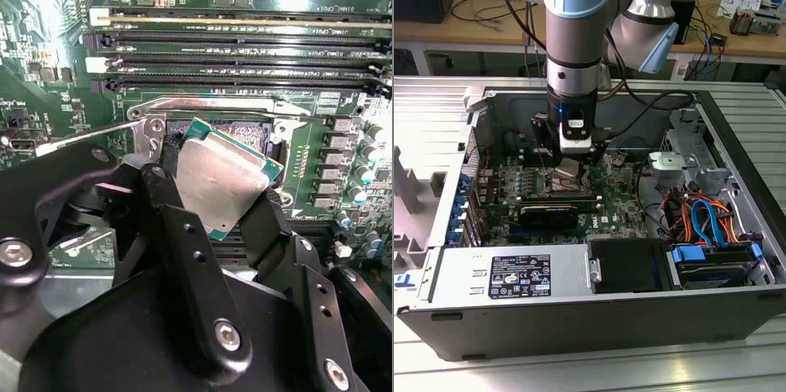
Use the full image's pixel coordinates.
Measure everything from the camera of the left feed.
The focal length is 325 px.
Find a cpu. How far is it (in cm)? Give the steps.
Pixel: (226, 176)
Endpoints: (177, 159), (252, 204)
Apparent span = √((252 - 177)² + (204 - 159)²) = 87 px
True span ≈ 4.0 cm
Depth = focal length · true span / apparent span = 325 · 4.0 / 87 = 14.9 cm
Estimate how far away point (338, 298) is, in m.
0.110
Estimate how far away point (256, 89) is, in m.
0.173
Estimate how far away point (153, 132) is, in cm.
18.0
